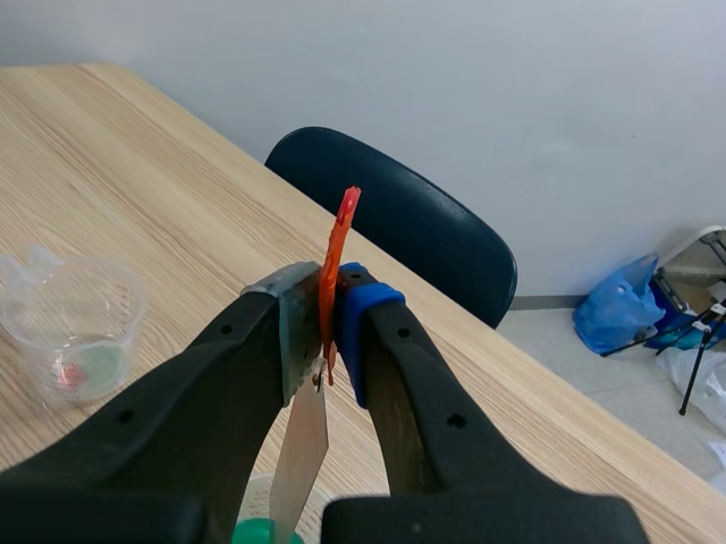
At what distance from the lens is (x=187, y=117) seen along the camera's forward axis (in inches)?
28.63

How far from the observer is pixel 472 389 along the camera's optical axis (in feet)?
1.623

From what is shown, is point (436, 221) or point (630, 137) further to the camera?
point (630, 137)

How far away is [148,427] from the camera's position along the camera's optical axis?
2.39 inches

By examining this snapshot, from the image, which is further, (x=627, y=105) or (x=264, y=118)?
(x=627, y=105)

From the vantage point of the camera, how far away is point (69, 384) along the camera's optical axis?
0.327 meters

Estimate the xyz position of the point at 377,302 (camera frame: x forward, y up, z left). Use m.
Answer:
(0.102, -0.007, -0.002)

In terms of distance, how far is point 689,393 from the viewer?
68.10 inches

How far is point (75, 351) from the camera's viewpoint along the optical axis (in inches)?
11.84

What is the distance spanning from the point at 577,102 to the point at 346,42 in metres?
0.633

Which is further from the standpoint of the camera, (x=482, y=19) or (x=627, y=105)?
(x=627, y=105)

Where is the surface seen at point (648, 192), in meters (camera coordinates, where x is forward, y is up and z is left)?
(1.464, 0.258, -0.929)

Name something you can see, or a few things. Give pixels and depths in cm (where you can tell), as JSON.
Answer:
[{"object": "orange-red tag", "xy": [338, 244]}, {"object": "grey metal sheet", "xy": [300, 453]}, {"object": "dark chair", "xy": [396, 222], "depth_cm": 65.9}]

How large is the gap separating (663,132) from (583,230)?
38.3 centimetres

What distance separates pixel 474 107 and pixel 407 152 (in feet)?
0.622

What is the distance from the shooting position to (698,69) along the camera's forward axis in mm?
1144

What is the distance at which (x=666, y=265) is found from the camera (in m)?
1.838

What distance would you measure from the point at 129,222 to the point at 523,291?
1.490 metres
